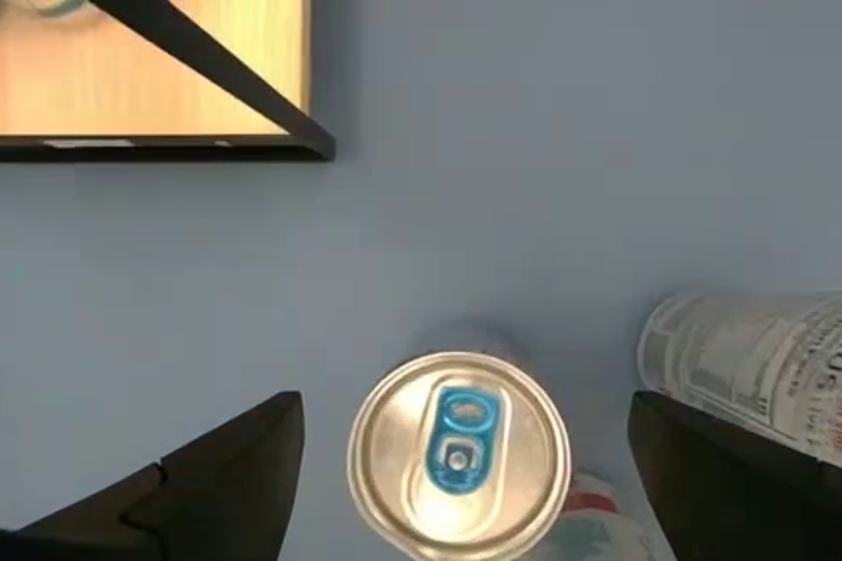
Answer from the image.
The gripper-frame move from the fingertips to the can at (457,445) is 1 millimetre left, 10 millimetres down and 6 millimetres forward.
